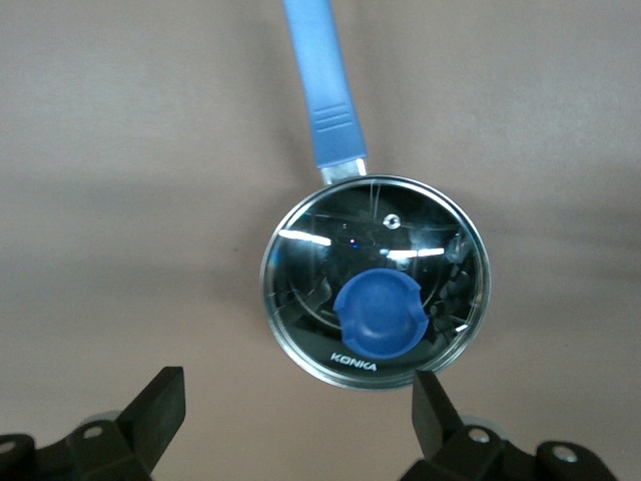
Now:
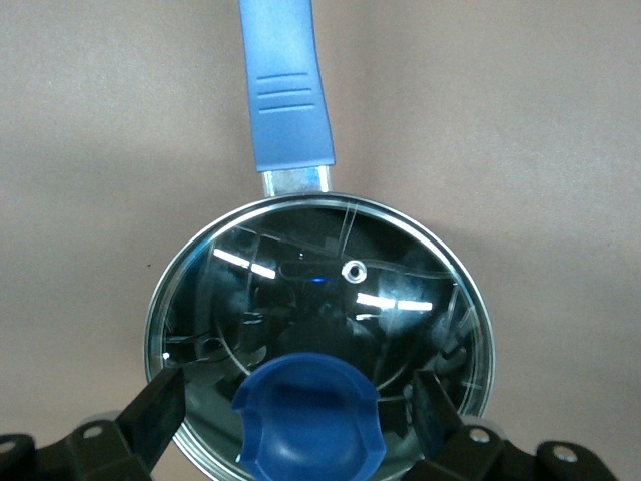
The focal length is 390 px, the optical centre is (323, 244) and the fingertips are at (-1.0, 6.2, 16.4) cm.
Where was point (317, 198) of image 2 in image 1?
[359, 180]
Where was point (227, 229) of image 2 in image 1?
[304, 211]
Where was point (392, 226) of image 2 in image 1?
[408, 191]
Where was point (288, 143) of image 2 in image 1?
[336, 148]
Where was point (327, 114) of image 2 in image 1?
[359, 126]
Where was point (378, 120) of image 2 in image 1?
[386, 119]
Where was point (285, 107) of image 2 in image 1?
[333, 126]
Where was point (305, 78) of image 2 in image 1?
[344, 106]
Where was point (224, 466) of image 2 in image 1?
[323, 367]
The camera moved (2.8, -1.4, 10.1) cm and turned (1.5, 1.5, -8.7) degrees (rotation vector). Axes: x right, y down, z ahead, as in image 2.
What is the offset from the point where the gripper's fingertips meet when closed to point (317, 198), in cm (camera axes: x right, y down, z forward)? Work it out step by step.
Match in image 1: (359, 180)
Lens distortion: small
Without the rotation = (359, 180) rotated by (-1.5, -1.5, 8.7) degrees = (357, 196)
Disparity in x = 357 - 317 = 40 px
Pixels from centre = 357 - 323 = 34 px
Depth = (focal length · move right - pixels from centre · move ahead) / disparity = (390 · 2.8 - 34 · 10.1) / 40 = (1092 - 343.4) / 40 = 748.6 / 40 = 18.7 cm
Right of the camera = (x - centre x) · depth / focal length = (317 - 323) · 18.7 / 390 = -0.3 cm
Down from the camera = (y - centre y) · depth / focal length = (198 - 244) · 18.7 / 390 = -2.2 cm
Offset = (right, down, depth) - fingertips = (-0.3, -2.2, 18.7) - (-1.0, 6.2, 16.4) = (0.7, -8.4, 2.3) cm
Between the fingers? no
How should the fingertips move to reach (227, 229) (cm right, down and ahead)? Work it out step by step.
Match in image 1: (304, 211)
Lens distortion: small
Without the rotation = (304, 211) rotated by (-1.5, -1.5, 8.7) degrees = (298, 218)
Disparity in x = 298 - 227 = 71 px
Pixels from centre = 298 - 323 = -25 px
Depth = (focal length · move right - pixels from centre · move ahead) / disparity = (390 · 2.8 - (-25) · 10.1) / 71 = (1092 - (-252.5)) / 71 = 1344.5 / 71 = 18.9 cm
Right of the camera = (x - centre x) · depth / focal length = (227 - 323) · 18.9 / 390 = -4.7 cm
Down from the camera = (y - centre y) · depth / focal length = (229 - 244) · 18.9 / 390 = -0.7 cm
Offset = (right, down, depth) - fingertips = (-4.7, -0.7, 18.9) - (-1.0, 6.2, 16.4) = (-3.7, -6.9, 2.5) cm
Between the fingers? no
